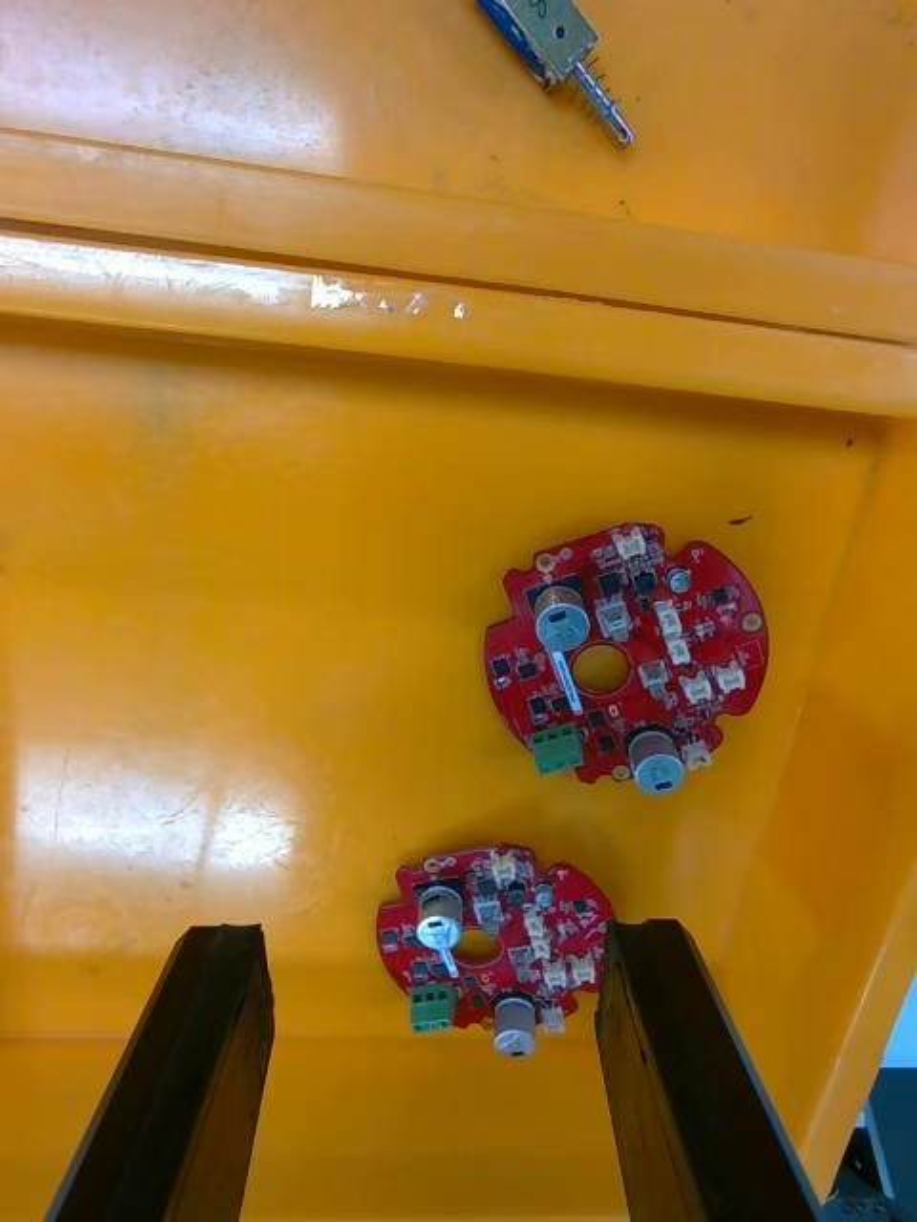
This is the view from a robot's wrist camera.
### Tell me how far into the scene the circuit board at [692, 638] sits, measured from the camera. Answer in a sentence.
The camera is separated from the circuit board at [692, 638] by 24.1 cm.

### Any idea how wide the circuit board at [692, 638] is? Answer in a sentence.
The width across the circuit board at [692, 638] works out to 9.0 cm.

